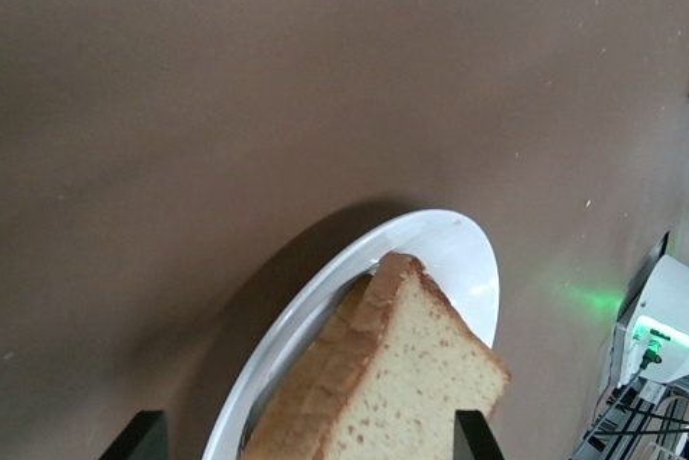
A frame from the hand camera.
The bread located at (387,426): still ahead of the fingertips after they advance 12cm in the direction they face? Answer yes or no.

no

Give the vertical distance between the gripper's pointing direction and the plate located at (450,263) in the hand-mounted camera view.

up 2.5cm

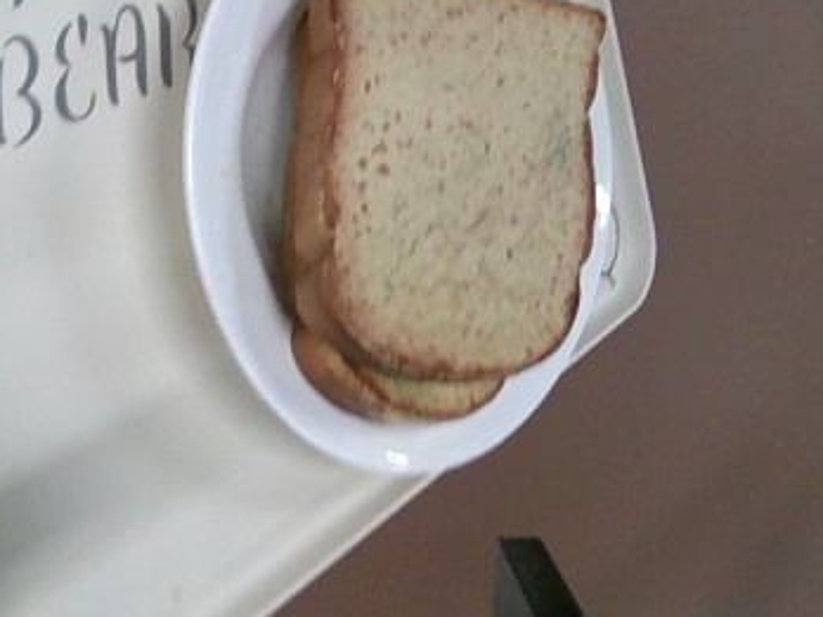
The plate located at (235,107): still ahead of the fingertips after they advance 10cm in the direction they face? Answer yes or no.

yes

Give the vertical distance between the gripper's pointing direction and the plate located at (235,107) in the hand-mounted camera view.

up 8.4cm

